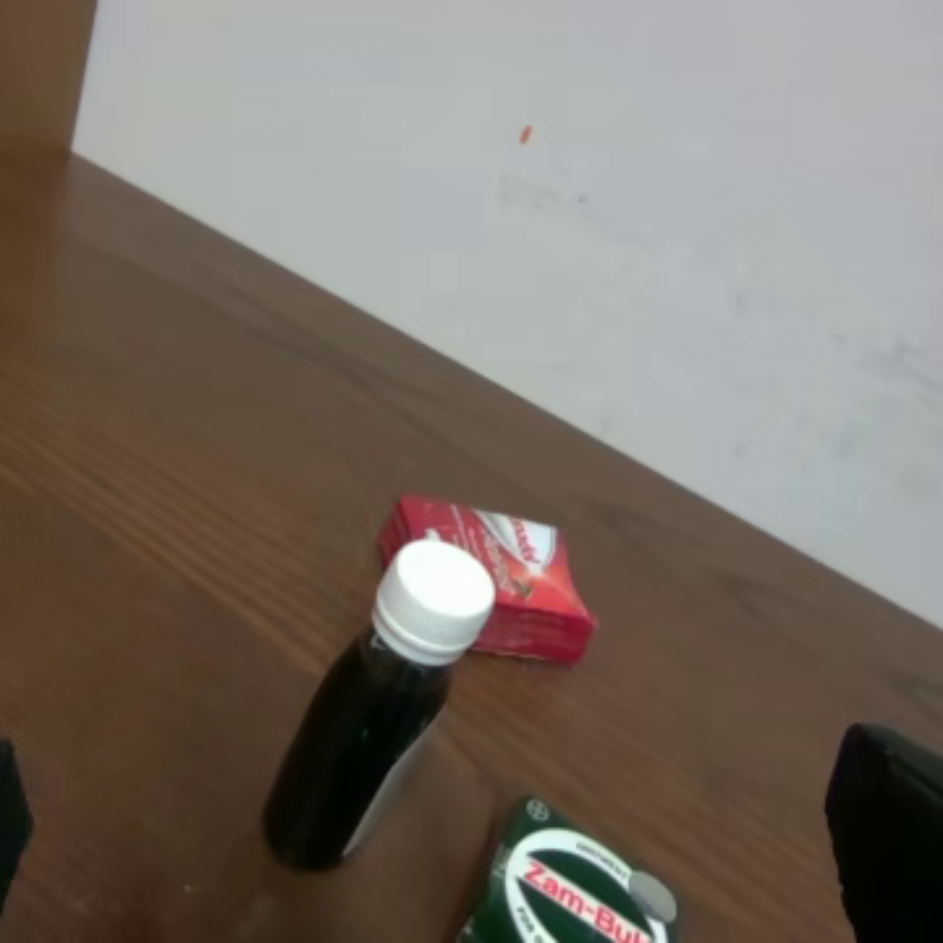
The red box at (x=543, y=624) lies to the gripper's right.
Straight-line range from the fingertips to the dark bottle: 137 mm.
The sideways correction needed to align the end effector with the white cap is 7 mm right.
The approach-axis offset between the TCP and the white cap is 110 mm.
